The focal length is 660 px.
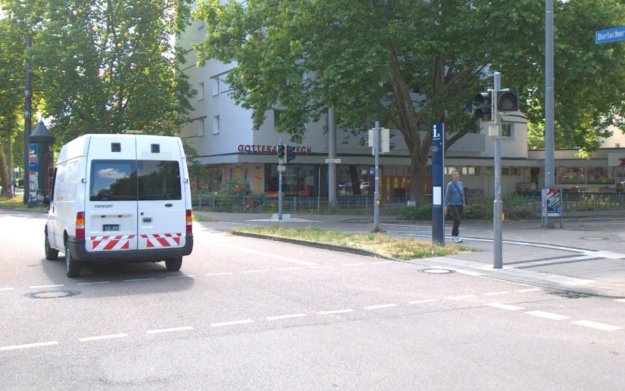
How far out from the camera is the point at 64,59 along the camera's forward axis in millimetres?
41780

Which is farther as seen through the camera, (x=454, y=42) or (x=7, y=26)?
(x=7, y=26)

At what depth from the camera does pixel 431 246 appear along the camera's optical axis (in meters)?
15.5

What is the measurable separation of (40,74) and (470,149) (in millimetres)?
34291

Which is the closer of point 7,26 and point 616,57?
point 616,57

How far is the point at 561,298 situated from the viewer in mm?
9348

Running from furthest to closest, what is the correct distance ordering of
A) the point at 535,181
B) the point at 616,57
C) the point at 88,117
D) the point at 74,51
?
the point at 535,181 > the point at 88,117 > the point at 74,51 > the point at 616,57

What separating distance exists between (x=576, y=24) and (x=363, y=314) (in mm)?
22320

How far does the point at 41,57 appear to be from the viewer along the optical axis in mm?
43238

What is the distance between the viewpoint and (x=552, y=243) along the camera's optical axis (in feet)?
51.6

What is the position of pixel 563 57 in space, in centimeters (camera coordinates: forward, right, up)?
(2427, 942, 495)

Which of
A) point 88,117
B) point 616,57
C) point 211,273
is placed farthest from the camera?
point 88,117

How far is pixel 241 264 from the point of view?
13.2 meters

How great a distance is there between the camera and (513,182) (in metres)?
55.8

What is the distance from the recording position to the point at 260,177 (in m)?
44.0

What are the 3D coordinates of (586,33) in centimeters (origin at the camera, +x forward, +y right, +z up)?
(2434, 1037, 582)

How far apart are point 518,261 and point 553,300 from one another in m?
4.07

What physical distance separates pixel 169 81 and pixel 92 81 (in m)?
5.92

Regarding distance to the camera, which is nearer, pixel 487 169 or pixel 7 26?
pixel 7 26

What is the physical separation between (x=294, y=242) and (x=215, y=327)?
10149mm

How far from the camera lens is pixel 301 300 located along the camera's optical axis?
30.3 ft

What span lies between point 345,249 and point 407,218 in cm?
1359

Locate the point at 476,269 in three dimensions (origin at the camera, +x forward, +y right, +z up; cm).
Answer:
(1219, 306, -131)
